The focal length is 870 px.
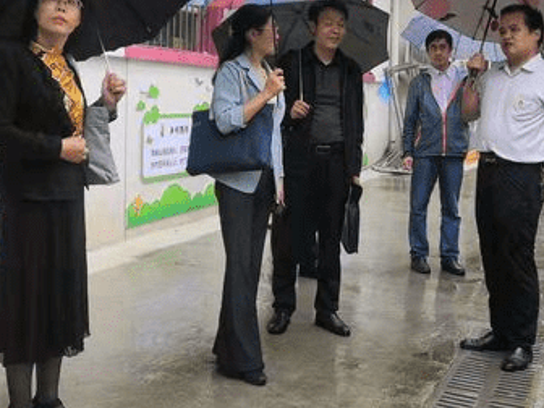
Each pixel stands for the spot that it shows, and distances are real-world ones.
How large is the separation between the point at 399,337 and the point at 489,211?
989 mm

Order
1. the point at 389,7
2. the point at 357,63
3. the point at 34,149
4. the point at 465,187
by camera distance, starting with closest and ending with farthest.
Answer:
the point at 34,149
the point at 357,63
the point at 465,187
the point at 389,7

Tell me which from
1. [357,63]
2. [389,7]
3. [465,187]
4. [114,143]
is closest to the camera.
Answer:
[357,63]

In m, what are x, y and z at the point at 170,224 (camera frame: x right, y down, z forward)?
(-0.94, 0.18, 8.04)

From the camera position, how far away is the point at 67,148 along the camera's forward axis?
3127 millimetres

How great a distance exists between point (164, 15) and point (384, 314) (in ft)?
8.53

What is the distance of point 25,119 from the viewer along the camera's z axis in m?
3.14

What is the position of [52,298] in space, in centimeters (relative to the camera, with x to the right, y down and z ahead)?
(-83, 35, 330)

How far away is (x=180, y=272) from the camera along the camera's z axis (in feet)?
21.1

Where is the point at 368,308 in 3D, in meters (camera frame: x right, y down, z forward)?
(0.62, 0.66, 5.69)

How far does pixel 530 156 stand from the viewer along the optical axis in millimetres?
4427

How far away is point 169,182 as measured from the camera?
26.1 feet

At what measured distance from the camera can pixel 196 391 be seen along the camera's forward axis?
4.11 m

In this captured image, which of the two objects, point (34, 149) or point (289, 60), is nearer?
point (34, 149)

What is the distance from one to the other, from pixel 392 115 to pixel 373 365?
35.0ft

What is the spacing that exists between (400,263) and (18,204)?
4361mm

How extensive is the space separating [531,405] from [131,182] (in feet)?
13.5

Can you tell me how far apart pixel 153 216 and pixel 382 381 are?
150 inches

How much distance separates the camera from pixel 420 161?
273 inches

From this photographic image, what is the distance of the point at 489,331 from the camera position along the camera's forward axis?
16.6 ft

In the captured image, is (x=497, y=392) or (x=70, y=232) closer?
(x=70, y=232)

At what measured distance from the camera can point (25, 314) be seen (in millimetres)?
3277

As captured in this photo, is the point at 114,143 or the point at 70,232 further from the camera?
the point at 114,143
